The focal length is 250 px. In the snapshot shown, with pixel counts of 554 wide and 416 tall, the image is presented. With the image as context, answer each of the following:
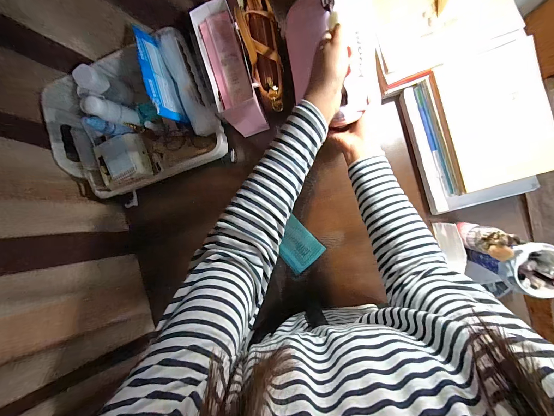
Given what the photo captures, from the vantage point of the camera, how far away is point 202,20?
472mm

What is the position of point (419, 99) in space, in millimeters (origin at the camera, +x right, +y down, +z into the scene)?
(316, -240, 547)

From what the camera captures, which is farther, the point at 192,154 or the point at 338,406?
the point at 192,154

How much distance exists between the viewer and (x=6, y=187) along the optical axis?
472mm

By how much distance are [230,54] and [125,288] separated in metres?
0.687

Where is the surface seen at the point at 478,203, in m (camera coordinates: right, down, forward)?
(0.471, -0.011, 0.576)

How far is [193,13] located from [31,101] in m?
0.412

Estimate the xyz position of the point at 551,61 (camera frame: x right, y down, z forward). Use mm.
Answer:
(885, -471, 796)

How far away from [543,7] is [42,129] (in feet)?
4.730

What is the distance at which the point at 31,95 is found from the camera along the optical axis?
544mm

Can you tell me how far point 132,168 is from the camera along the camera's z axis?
1.974 ft

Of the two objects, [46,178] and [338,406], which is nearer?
[338,406]

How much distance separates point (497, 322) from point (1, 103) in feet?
2.830

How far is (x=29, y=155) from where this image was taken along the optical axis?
523mm

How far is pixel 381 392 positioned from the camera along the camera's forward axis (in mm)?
199

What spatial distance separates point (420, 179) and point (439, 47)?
0.281m

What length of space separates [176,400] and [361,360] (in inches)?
6.48

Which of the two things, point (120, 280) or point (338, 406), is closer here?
point (338, 406)

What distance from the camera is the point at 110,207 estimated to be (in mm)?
692

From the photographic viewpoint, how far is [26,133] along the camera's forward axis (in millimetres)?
527

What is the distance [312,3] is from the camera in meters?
0.404

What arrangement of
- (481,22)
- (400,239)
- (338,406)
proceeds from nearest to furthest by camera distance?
(338,406)
(400,239)
(481,22)

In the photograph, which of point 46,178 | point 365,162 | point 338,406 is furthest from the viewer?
point 46,178
